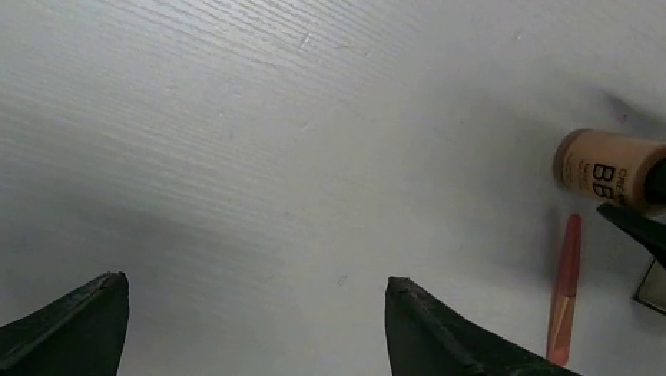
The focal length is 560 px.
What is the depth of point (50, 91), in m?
0.232
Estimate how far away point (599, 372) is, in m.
0.373
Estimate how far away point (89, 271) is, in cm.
25.9
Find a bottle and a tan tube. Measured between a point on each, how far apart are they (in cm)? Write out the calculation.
Bottle: pixel (646, 175), depth ≈ 26.5 cm
Tan tube: pixel (605, 167), depth ≈ 28.0 cm
Gap in the image plane ≈ 1.2 cm
Depth gap = 28.0 − 26.5 = 1.5 cm
Total distance = √(gap in the image plane² + depth gap²) = √(1.2² + 1.5²) = 1.9 cm
